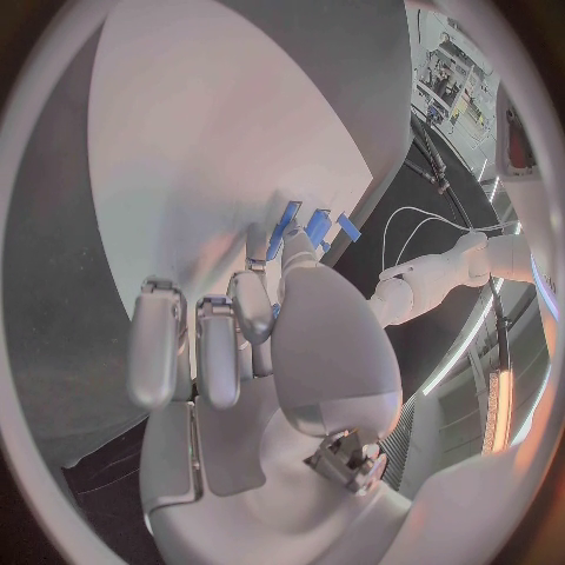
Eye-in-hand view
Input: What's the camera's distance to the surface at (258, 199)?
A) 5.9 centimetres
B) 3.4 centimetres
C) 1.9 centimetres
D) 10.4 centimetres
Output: D)
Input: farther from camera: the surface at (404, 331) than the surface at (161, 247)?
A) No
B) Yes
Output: B)
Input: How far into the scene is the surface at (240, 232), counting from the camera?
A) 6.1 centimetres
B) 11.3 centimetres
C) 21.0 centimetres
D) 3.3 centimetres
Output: B)
